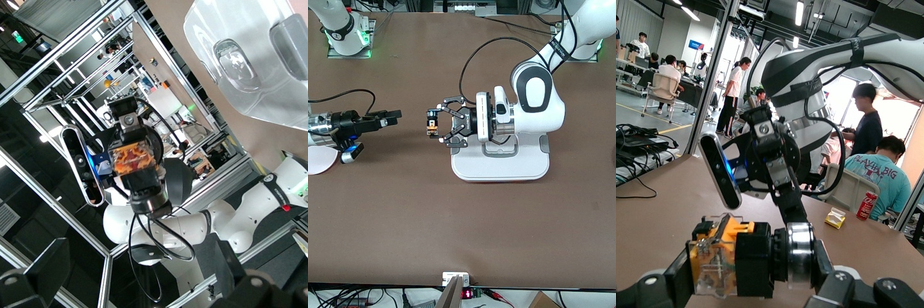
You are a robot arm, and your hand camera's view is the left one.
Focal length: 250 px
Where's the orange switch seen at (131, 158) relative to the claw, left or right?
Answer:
Should be left.
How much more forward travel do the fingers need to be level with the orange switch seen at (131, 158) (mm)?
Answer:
It's 69 millimetres.
